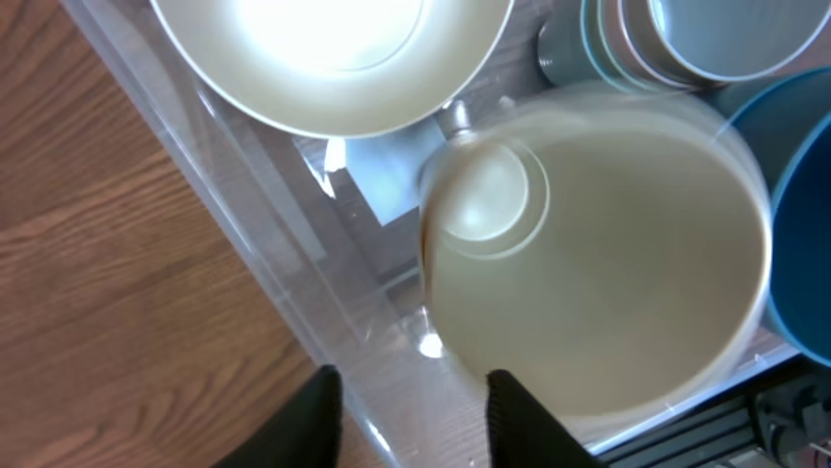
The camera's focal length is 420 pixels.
In gripper-forward terms, how far away is the white bowl at (333, 66) from the tips? Roughly is fine.
Answer: 8 inches
In the gripper's frame of reference, is the white bowl at (333, 66) up or down from the jaws' axis, and how much? Roughly is fine.
Answer: 2 inches up
What movement along the gripper's own three axes takes its tips to the dark blue cup? Roughly is fine.
Answer: 4 inches right, 2 inches up, 2 inches forward
Left or right of the gripper: the white bowl at (333, 66)?
Answer: Left
